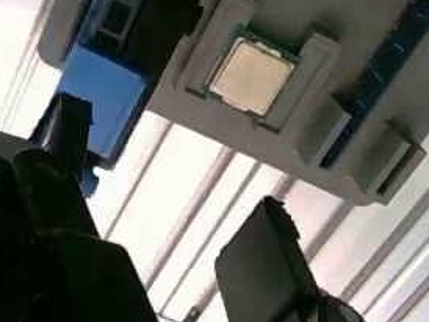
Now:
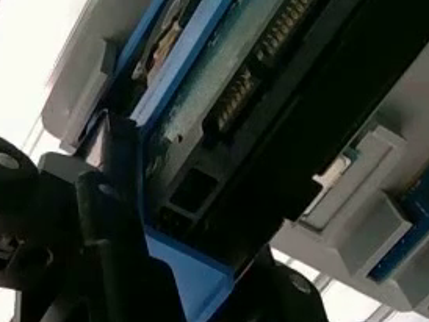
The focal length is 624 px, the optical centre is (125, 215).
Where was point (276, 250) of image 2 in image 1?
[244, 156]
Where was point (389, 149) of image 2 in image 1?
[327, 53]
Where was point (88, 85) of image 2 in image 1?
[71, 14]
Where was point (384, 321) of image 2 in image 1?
[347, 217]
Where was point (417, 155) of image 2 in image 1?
[354, 59]
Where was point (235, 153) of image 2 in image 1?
out of view
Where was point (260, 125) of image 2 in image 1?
out of view
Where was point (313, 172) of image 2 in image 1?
out of view
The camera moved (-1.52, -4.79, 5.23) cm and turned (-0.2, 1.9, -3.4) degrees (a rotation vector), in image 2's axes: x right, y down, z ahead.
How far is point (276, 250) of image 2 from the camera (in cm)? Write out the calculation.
Same point in image 1: (244, 156)
Lens distortion: small
With the camera's turn undone = (244, 156) rotated by (0.2, -1.9, 3.4) degrees = (226, 161)
Parallax in y = 161 - 250 = -89 px
Pixels from centre = 161 - 215 = -54 px
Depth = (focal length * move down - pixels from centre * move ahead) / parallax = (624 * (-4.79) - (-54) * 5.23) / (-89) = (-2988.96 - (-282.42)) / (-89) = -2706.54 / (-89) = 30.4 cm
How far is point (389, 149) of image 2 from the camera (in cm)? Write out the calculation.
Same point in image 1: (327, 53)
Lens distortion: small
With the camera's turn undone = (327, 53) rotated by (0.2, -1.9, 3.4) degrees = (314, 64)
Parallax in y = 64 - 149 = -85 px
Pixels from centre = 64 - 215 = -151 px
Depth = (focal length * move down - pixels from centre * move ahead) / parallax = (624 * (-4.79) - (-151) * 5.23) / (-85) = (-2988.96 - (-789.73)) / (-85) = -2199.23 / (-85) = 25.9 cm
